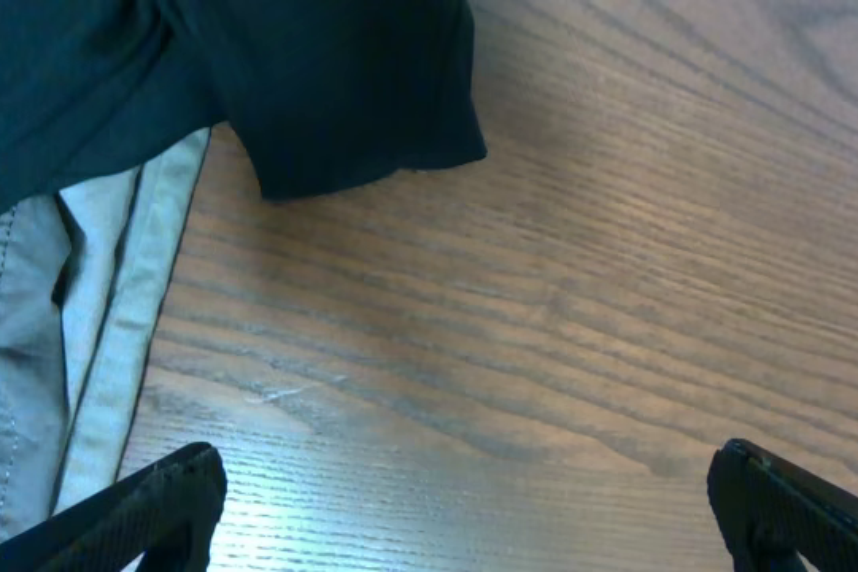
In order to align with the black garment located at (96,77), should the arm translate left or right? Use a full sentence. Answer: The side of the gripper that the black garment located at (96,77) is on is the left.
Figure out if the end effector must move up or down in its own image frame to point at the black garment located at (96,77). Use a full sentence. Answer: From the wrist cam's viewpoint, getting the tool on the black garment located at (96,77) means going up.
With a tolerance of 5 centimeters, is the gripper pointed at the grey trousers located at (64,267)? Answer: No.
